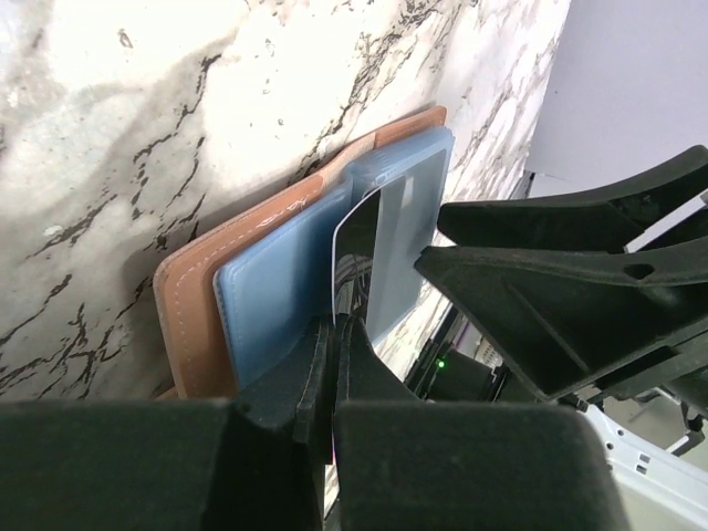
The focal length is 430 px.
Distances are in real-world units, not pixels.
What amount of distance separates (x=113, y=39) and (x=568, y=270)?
153mm

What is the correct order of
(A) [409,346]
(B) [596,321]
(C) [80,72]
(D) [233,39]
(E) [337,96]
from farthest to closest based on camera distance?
(A) [409,346]
(B) [596,321]
(E) [337,96]
(D) [233,39]
(C) [80,72]

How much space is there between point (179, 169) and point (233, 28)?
0.031 metres

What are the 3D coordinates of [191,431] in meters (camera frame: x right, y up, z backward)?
(-0.012, -0.012, -0.032)

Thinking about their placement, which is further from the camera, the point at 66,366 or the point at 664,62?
the point at 664,62

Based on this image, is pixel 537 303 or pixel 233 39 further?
pixel 537 303

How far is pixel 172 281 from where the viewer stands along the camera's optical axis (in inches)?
3.47

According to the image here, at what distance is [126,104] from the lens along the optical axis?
75mm

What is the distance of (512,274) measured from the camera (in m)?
0.173

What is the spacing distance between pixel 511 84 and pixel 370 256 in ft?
0.780

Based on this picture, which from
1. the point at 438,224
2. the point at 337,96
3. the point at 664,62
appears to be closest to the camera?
the point at 337,96

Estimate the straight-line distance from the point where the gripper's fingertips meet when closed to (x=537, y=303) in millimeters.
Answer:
83

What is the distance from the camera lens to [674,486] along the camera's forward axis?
14.73 inches

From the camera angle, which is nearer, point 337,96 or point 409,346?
point 337,96

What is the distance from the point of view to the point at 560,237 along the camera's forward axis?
20.7 centimetres

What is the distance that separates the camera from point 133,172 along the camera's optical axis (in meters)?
0.081

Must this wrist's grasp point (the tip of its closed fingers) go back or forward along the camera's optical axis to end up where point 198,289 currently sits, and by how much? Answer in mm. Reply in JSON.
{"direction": "back", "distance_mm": 54}

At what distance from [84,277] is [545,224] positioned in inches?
7.44

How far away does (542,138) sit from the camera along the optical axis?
535 mm

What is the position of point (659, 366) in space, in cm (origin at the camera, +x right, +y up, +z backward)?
(11.6, -3.7, -16.5)

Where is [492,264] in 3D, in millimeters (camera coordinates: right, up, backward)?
(54, 2, -172)

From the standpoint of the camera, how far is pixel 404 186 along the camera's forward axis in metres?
0.159

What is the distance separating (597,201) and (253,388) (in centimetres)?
17.8

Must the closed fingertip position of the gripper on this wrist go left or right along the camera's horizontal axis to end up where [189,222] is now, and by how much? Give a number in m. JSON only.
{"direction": "left", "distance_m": 0.032}

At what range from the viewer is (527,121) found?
0.436m

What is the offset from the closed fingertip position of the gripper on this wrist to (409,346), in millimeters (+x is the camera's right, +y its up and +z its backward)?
(51, -46, -223)

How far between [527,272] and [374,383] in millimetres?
108
